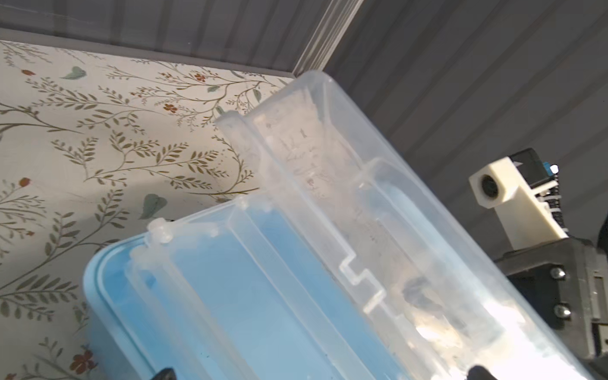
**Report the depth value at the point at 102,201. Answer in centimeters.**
Along the camera's viewing axis, the point at 102,201 is 26.5 cm out.

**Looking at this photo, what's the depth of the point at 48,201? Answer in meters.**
The depth of the point at 48,201 is 0.244 m.

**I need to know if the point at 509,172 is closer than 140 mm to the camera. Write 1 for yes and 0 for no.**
0

